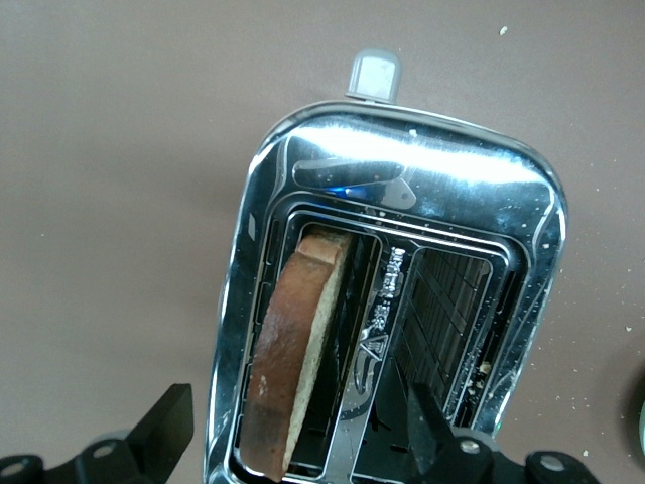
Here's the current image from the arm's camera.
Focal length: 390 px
Q: What's the distance between point 289,257 and the slice at 303,344? Give it in millimetres. Return JSON.
A: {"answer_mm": 38}
Q: What's the distance between point 493,109 and point 528,431? Give it in millimetres. Return JSON.
A: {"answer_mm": 330}
Q: What's the distance between point 84,166 and point 515,192? Give it in millimetres. Return JSON.
A: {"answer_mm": 359}
Q: What's the distance between point 569,328 and point 81,135? Give it in millimetres. Return JSON.
A: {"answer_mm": 493}
Q: Camera-wise, the slice at 303,344 or point 528,431, which is closer? Return JSON.
A: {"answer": "slice at 303,344"}
Q: Checking: how far is point 84,166 from my camera right now? Give it in millimetres. Return JSON.
A: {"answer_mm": 354}
Q: Along the viewing direction, how far away is point 81,135? Give it in millimetres. Return JSON.
A: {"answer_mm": 347}
